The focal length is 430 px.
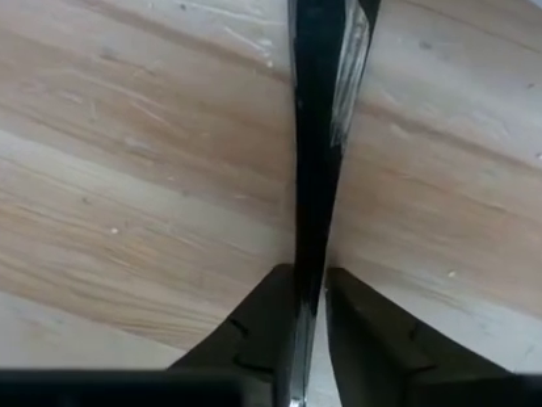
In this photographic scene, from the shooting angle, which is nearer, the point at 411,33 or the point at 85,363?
the point at 411,33

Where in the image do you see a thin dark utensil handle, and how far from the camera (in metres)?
[310, 145], 0.095 metres

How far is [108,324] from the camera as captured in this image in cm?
11.4

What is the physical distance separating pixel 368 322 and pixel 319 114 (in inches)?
1.76

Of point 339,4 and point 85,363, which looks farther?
point 85,363

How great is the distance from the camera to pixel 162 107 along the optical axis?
0.095 metres

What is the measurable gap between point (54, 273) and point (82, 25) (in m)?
0.061

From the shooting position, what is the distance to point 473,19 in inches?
3.41

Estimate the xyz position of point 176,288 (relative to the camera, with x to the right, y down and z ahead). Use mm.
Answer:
(-24, 22, 110)

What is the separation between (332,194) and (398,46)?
34 mm

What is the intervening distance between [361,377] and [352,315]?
1.1 cm

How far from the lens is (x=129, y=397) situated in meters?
0.034

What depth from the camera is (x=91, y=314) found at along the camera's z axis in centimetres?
11.3

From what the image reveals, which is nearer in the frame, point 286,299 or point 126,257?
point 286,299

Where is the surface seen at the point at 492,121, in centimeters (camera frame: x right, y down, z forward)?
(4.9, -1.8, 9.3)

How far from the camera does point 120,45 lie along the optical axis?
0.091 metres

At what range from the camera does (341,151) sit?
0.315 ft

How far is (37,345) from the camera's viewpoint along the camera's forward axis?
0.118 m
